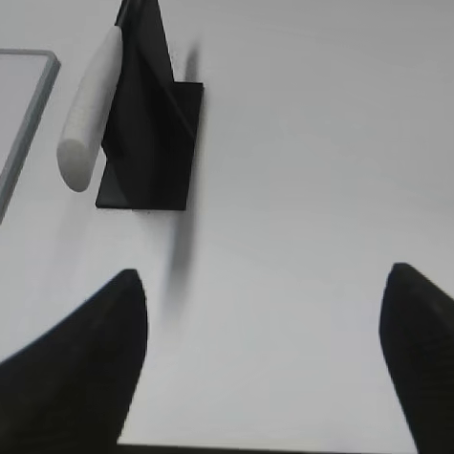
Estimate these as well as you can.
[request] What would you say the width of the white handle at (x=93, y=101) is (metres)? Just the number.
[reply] 0.023
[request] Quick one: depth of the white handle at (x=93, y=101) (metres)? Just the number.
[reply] 0.293
